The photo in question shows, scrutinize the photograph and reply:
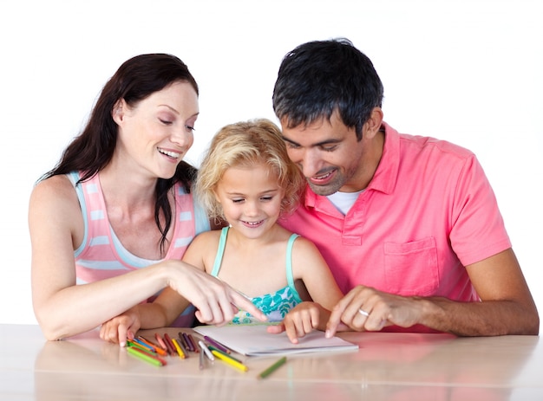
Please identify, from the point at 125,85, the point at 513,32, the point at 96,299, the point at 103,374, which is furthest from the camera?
the point at 513,32

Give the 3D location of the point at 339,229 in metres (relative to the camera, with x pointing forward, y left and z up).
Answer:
(2.37, -0.21, -0.09)

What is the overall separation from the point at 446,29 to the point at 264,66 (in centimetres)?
108

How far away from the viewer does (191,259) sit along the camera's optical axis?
7.86 ft

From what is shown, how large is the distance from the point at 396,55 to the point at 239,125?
2312 mm

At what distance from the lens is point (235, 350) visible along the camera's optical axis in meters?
1.76

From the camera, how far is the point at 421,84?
4.52 metres

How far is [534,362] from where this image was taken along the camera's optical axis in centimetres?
173

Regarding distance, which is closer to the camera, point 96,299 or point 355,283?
point 96,299

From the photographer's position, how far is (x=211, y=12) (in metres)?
4.60

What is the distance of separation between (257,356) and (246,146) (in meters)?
0.75

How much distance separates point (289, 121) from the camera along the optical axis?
2.13m

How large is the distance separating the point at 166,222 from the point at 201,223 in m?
0.13

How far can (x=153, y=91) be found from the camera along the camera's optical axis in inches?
88.4

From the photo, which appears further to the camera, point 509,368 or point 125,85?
point 125,85

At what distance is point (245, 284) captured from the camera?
2.37m

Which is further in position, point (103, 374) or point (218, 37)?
point (218, 37)

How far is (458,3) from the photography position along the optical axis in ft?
14.6

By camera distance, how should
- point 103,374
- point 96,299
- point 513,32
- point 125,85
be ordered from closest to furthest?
point 103,374, point 96,299, point 125,85, point 513,32

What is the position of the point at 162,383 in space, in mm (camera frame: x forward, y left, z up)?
(1535, 217, -364)

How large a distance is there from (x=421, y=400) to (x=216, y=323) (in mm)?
547

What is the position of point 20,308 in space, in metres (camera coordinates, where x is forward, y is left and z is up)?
(4.95, 1.61, -0.70)

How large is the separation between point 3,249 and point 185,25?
72.0 inches
